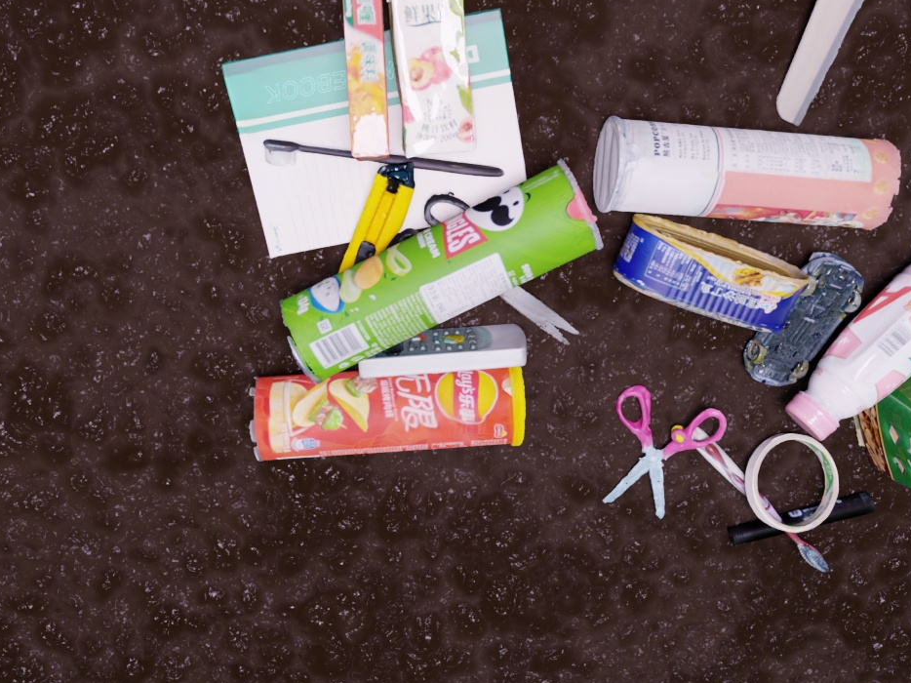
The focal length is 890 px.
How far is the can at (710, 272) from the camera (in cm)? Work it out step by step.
Opposite edges: (622, 245), (796, 302)
Actual span across the view ~ 14.4 cm
Span in the image = sqrt((796 - 622)**2 + (302 - 245)**2) = 183 px
Distance = focal length * actual span / span in the image = 890 * 14.4 / 183 = 70.0 cm
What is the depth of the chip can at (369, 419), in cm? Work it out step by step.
Opposite edges: (251, 419), (526, 402)
Actual span across the view ~ 22.3 cm
Span in the image = sqrt((526 - 251)**2 + (419 - 402)**2) = 276 px
Distance = focal length * actual span / span in the image = 890 * 22.3 / 276 = 71.9 cm
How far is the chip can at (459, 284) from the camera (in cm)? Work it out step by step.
Opposite edges: (290, 347), (586, 200)
Actual span across the view ~ 24.3 cm
Span in the image = sqrt((586 - 290)**2 + (347 - 200)**2) = 330 px
Distance = focal length * actual span / span in the image = 890 * 24.3 / 330 = 65.5 cm
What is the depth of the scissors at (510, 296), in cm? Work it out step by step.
Opposite edges: (404, 230), (579, 333)
Actual span across the view ~ 16.3 cm
Span in the image = sqrt((579 - 404)**2 + (333 - 230)**2) = 203 px
Distance = focal length * actual span / span in the image = 890 * 16.3 / 203 = 71.5 cm
